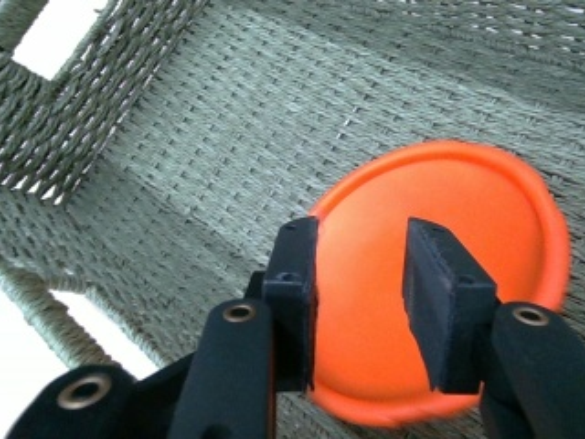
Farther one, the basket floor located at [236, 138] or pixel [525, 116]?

The basket floor located at [236, 138].

